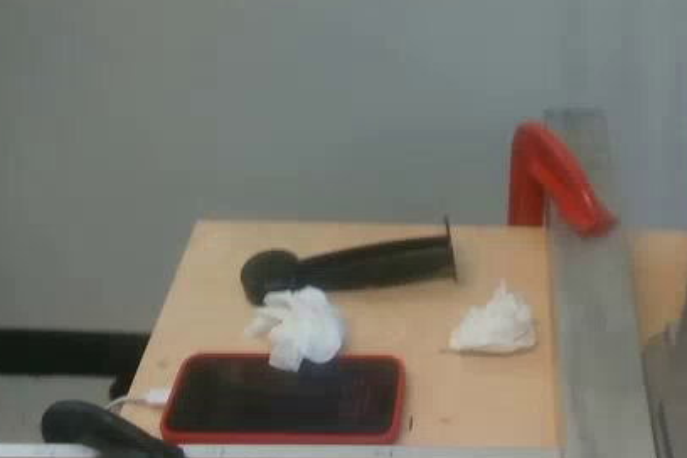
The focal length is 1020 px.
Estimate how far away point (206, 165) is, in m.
1.102
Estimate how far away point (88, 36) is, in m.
1.016
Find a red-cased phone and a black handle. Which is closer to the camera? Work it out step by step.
Red-cased phone: pixel (285, 398), depth ≈ 63.3 cm
Black handle: pixel (349, 263), depth ≈ 71.9 cm
Depths: 63.3 < 71.9
Closer: red-cased phone
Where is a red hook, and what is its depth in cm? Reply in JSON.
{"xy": [551, 179], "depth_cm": 71.8}
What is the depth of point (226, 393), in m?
0.637
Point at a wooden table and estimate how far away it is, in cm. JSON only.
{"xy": [475, 260], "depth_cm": 75.1}
